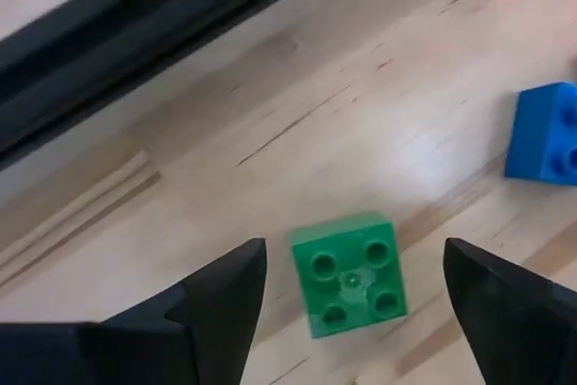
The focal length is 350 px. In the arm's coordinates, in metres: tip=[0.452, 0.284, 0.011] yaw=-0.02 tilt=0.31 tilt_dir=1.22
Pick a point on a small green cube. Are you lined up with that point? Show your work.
Small green cube: pixel (347, 272)
Spot straight below the gripper: (359, 256)
Offset right in the picture ≈ -0.005 m
Offset up in the picture ≈ -0.003 m
Picture right, in the arm's axes = (cos(yaw), sin(yaw)) = (cos(-0.02), sin(-0.02)) = (1.000, -0.020)
Picture up, in the arm's axes = (-sin(yaw), cos(yaw)) = (0.020, 1.000)
Move = offset right × picture right + offset up × picture up = -0.005 × (1.000, -0.020) + (-0.003) × (0.020, 1.000) = (-0.005, -0.003) m
Target = tip + move = (0.452, 0.284) + (-0.005, -0.003) = (0.447, 0.281) m
Distance to move = √((-0.005)² + (-0.003)²) = 0.006 m
Lined up (within 0.02 m)? 0.006 < 0.02, so yes
